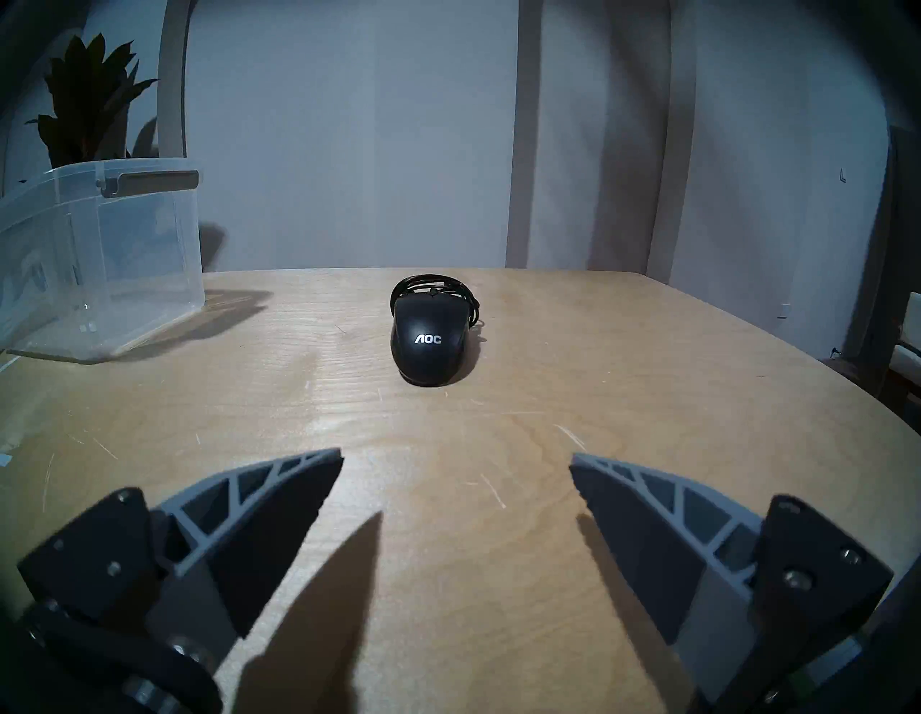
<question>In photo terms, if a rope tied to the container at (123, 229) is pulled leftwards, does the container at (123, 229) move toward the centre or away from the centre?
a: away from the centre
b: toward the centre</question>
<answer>a</answer>
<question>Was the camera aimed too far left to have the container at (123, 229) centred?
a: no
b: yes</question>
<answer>a</answer>
